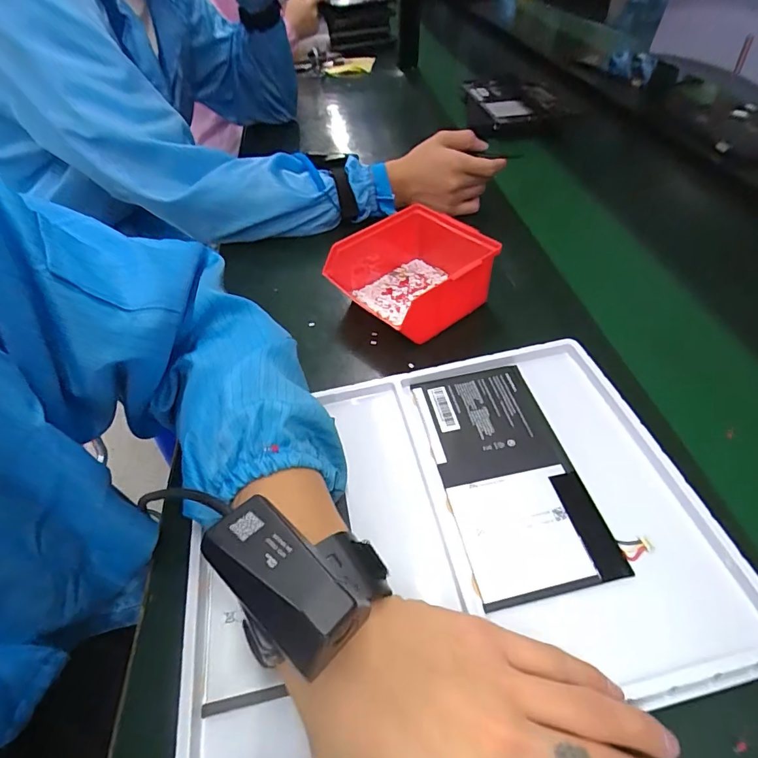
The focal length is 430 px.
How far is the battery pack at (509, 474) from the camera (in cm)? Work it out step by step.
Edge pixels: (486, 370), (559, 595)
Real size ≈ 16.7 cm
Size in pixels = sqrt((559 - 486)^2 + (595 - 370)^2) = 237 px
Depth = focal length * real size / size in pixels = 430 * 16.7 / 237 = 30.3 cm
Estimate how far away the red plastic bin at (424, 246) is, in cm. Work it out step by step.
Edge pixels: (357, 231), (477, 309)
Real size ≈ 14.6 cm
Size in pixels = sqrt((477 - 357)^2 + (309 - 231)^2) = 143 px
Depth = focal length * real size / size in pixels = 430 * 14.6 / 143 = 43.9 cm
